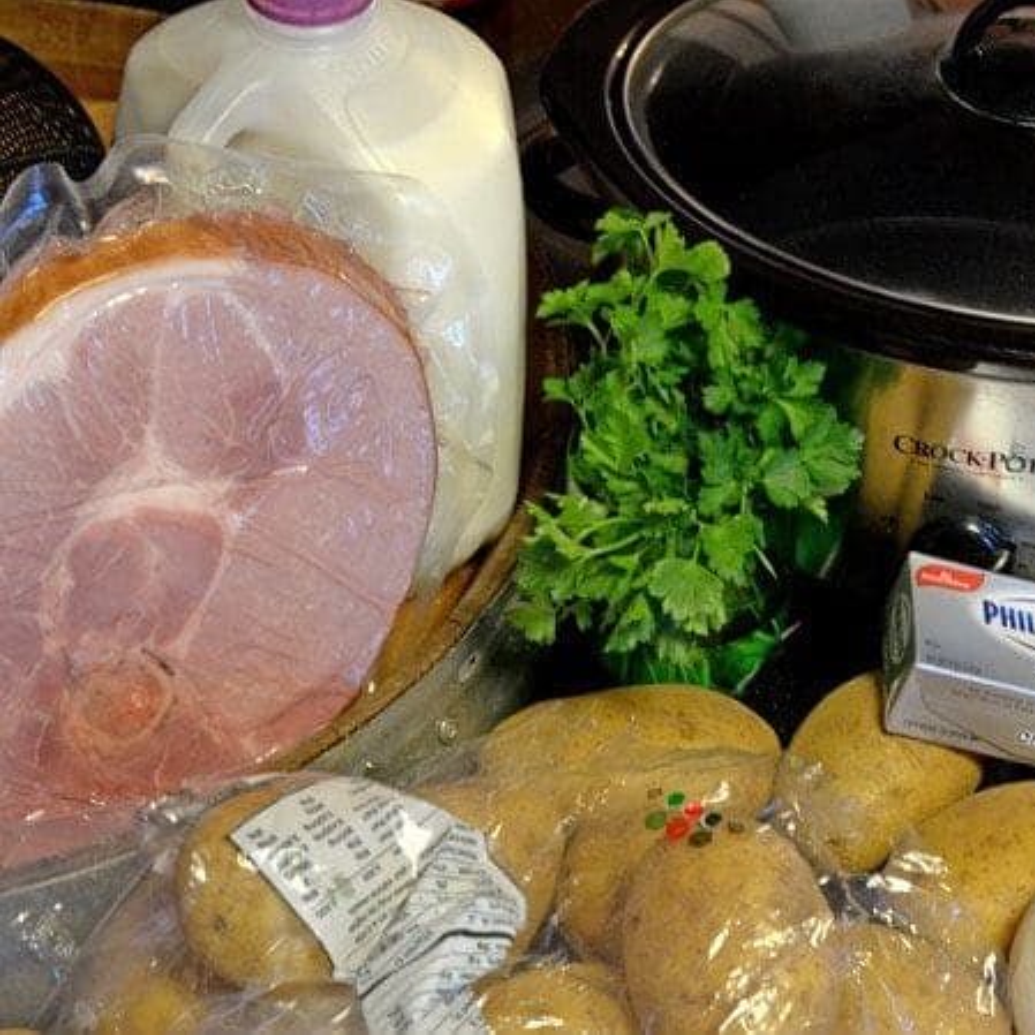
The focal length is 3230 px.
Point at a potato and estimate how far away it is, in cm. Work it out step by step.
Location: (618, 734)
Endpoints: (480, 752), (759, 715)
Apparent span = √((759 - 480)² + (752 - 715)²) = 281 px
Physical span ≈ 9.1 cm
Distance from the camera = focal length · physical span / apparent span = 3230 · 9.1 / 281 = 104.6 cm
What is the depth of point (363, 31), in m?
1.023
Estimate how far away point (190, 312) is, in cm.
98.8
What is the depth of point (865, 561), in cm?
112.1
